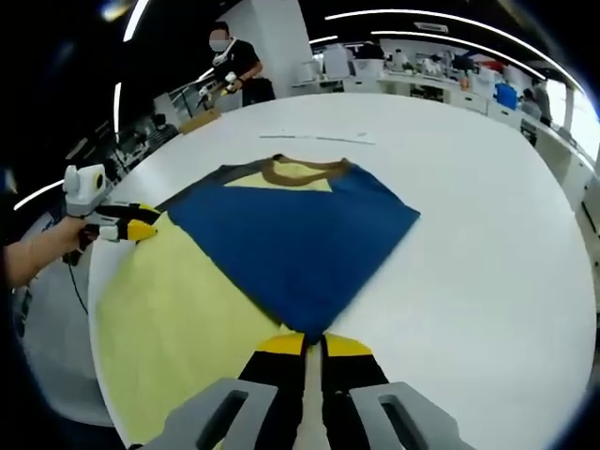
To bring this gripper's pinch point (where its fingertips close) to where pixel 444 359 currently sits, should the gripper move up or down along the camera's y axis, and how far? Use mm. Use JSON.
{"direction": "down", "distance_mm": 21}

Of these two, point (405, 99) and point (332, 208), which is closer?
point (332, 208)

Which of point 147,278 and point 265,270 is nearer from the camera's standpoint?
point 265,270

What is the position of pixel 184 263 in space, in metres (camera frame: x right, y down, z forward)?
(-0.136, 0.026, 0.185)

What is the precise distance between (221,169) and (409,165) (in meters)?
0.315

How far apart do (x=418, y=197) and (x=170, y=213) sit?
0.339 m

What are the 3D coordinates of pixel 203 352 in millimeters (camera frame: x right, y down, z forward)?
(-80, 86, 119)

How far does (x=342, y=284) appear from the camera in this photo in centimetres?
13.3

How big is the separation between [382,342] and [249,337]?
0.090m

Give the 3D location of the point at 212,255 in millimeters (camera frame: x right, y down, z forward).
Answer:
(-97, 16, 182)

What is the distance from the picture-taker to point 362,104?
48.7 centimetres

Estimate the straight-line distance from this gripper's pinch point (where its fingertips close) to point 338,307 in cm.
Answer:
1.5

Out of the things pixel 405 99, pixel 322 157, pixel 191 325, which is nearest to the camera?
pixel 191 325

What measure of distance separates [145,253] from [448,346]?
1.161 ft

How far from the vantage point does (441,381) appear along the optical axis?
0.079 meters

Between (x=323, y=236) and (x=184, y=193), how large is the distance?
0.297 m

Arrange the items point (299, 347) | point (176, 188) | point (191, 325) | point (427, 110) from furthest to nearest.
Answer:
point (427, 110) > point (176, 188) > point (191, 325) > point (299, 347)

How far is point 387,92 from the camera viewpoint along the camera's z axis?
1.729 m

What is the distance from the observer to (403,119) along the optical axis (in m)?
0.353

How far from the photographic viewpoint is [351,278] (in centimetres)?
13.4

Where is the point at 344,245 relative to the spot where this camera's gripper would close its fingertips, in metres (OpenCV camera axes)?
(0.016, -0.051, 0.028)

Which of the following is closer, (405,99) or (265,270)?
(265,270)

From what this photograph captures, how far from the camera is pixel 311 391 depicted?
0.303ft

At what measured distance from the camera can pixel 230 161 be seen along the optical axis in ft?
1.168

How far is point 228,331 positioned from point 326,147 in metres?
0.290

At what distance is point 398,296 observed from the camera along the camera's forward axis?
0.410 feet

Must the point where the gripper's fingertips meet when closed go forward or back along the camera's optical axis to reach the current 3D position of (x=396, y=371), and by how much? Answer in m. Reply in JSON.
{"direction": "back", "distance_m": 0.035}
